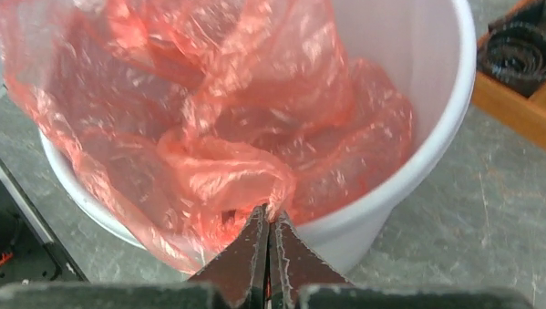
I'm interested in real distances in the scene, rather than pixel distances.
Distance (the point at [338, 224], the point at [28, 184]): 20 inches
nearest pick (the point at [180, 65], the point at [338, 224]): The point at [338, 224]
distance from camera to the point at [150, 88]: 9 inches
sensor-to-point at [262, 210] distance: 5 inches
the point at [512, 230] depth: 16 inches
